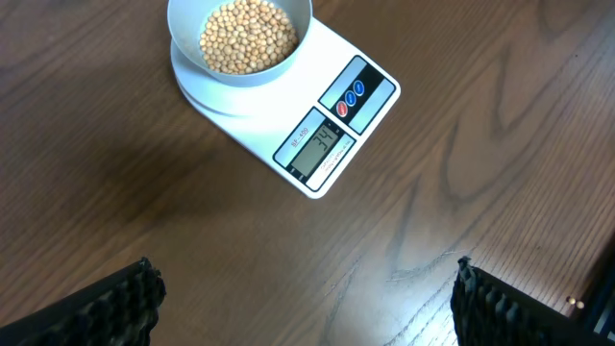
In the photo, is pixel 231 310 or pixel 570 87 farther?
pixel 570 87

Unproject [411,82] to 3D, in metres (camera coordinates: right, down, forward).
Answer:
(0.112, -0.101, 0.346)

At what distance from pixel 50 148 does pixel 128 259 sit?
140 millimetres

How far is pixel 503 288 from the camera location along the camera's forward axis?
0.256ft

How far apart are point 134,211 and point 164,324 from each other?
111 mm

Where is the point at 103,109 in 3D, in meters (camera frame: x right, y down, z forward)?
(-0.216, -0.067, 0.323)

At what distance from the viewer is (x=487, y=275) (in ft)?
0.285

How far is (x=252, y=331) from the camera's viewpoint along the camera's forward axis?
0.290m

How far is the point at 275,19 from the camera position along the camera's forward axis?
0.295 meters

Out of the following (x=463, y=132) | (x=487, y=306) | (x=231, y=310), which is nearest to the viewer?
(x=487, y=306)

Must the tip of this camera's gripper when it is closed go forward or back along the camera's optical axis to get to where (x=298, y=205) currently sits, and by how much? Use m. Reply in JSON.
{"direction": "forward", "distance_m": 0.219}

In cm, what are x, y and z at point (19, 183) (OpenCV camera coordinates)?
(-28.7, 1.0, 30.5)

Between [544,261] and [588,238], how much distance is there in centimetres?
5.6

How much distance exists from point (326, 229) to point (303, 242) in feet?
0.087

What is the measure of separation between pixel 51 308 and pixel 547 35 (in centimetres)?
49.0

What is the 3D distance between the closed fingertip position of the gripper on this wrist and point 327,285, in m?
0.220

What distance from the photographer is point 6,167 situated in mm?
307

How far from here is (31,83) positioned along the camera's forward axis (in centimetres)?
32.4

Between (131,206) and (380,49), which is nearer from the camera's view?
(131,206)

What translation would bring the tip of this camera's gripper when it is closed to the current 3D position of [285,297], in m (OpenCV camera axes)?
(-0.023, 0.085, 0.202)

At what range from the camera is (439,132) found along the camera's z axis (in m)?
0.337

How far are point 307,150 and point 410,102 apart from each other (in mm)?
131

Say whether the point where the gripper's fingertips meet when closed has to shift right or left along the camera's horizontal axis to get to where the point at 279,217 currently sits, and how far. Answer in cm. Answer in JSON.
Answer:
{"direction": "left", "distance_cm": 3.0}

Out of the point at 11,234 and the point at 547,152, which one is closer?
the point at 11,234

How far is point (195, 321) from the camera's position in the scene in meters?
0.289

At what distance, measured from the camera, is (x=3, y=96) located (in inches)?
12.62

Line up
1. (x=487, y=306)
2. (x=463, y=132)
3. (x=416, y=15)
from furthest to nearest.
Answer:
(x=416, y=15), (x=463, y=132), (x=487, y=306)
